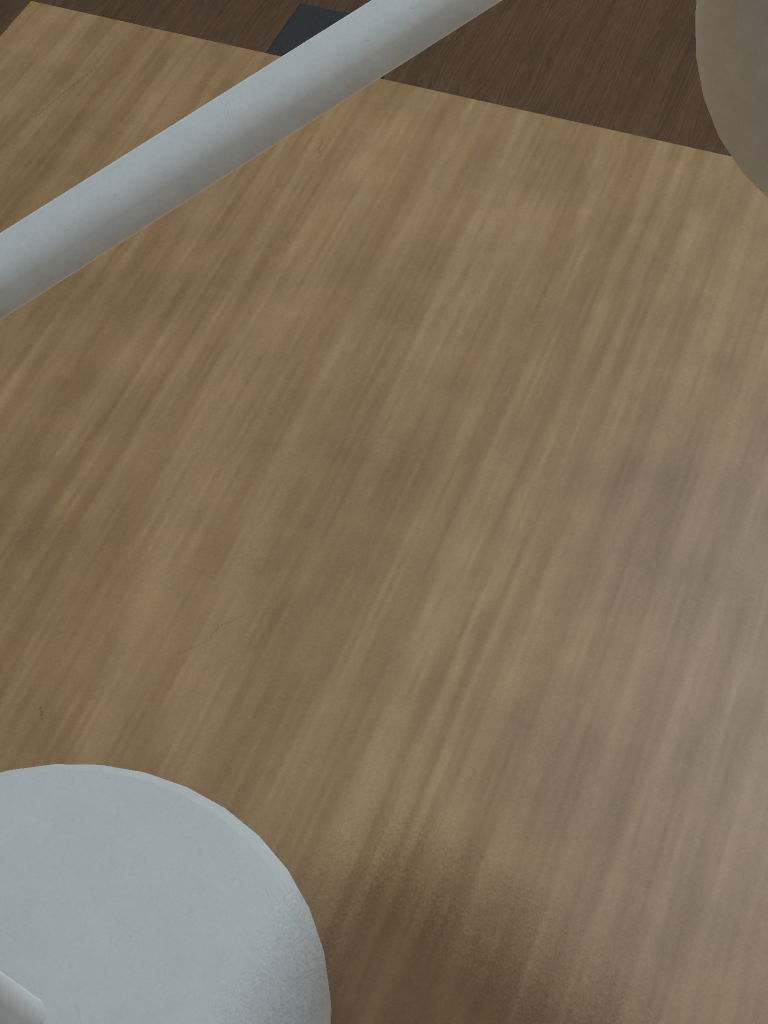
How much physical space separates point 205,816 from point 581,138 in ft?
1.19

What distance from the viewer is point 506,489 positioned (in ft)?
1.97

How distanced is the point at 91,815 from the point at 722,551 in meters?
0.23

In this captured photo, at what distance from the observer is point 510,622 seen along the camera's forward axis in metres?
0.56

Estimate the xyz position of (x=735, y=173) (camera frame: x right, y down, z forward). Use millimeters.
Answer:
(147, -141, 709)

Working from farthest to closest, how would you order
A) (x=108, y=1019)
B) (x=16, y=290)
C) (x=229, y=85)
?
(x=229, y=85)
(x=108, y=1019)
(x=16, y=290)

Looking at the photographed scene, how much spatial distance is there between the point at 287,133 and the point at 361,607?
293mm

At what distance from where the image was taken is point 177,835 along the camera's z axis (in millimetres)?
494

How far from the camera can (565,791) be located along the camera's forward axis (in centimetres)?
52.3

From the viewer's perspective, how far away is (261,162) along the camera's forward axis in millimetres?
716

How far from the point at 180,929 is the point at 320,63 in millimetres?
273

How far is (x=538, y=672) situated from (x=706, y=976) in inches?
4.43

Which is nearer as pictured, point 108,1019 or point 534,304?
point 108,1019

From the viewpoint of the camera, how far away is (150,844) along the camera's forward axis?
49.2cm

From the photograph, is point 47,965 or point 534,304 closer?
point 47,965

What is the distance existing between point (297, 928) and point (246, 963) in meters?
0.02

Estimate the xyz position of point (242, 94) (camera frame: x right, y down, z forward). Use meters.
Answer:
(-0.024, -0.071, 0.287)

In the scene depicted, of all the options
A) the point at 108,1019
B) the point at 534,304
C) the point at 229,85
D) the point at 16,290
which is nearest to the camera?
the point at 16,290

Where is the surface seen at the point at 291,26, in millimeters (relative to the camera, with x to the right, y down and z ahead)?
(-93, -487, 1705)

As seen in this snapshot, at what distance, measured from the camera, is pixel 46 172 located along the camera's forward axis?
0.71m

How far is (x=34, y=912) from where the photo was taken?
479 mm

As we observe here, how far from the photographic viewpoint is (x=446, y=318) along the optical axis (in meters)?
0.66

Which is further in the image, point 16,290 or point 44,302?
point 44,302
